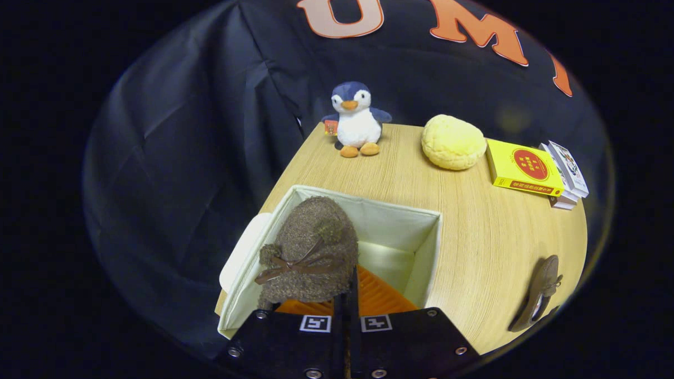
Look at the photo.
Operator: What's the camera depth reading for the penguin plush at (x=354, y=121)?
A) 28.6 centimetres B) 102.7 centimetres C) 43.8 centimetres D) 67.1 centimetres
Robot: C
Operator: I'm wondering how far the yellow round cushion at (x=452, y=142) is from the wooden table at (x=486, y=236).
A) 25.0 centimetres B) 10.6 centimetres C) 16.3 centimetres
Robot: A
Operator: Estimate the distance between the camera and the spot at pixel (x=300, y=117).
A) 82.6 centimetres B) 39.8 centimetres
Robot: A
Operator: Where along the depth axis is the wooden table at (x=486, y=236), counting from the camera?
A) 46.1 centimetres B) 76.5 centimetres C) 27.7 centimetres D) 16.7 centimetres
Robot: C
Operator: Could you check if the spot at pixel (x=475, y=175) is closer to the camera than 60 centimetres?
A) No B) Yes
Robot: B
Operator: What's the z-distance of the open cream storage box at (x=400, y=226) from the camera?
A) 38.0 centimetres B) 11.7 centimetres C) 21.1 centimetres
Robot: C
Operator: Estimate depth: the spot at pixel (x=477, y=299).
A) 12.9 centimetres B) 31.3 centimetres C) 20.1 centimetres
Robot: C
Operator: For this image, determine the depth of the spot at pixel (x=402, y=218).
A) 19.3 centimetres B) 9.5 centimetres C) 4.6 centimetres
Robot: A
